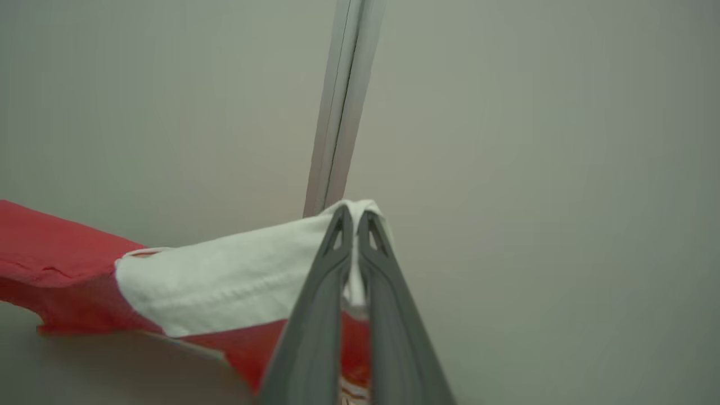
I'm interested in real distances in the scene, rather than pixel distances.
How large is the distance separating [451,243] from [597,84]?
0.333 m

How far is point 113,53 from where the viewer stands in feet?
1.603

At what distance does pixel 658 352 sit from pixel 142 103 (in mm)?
1142

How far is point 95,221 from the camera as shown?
650mm

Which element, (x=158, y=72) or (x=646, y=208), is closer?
(x=646, y=208)

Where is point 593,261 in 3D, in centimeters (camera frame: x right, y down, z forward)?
(42.4, 11.0, 47.8)

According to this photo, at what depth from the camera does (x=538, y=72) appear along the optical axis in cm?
39.9

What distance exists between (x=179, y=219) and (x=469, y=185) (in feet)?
1.977

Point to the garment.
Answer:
(224, 276)

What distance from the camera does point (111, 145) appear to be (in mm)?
565

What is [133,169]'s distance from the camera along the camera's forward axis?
577 mm

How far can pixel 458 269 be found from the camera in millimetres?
531

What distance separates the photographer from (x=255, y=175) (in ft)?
1.750

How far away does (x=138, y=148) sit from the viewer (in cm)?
55.5

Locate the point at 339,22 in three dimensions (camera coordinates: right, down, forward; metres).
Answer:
(-0.027, -0.275, 0.423)

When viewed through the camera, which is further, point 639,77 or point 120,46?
point 120,46

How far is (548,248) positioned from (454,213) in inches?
7.06

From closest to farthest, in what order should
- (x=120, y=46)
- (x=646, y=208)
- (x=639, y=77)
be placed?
(x=639, y=77), (x=646, y=208), (x=120, y=46)
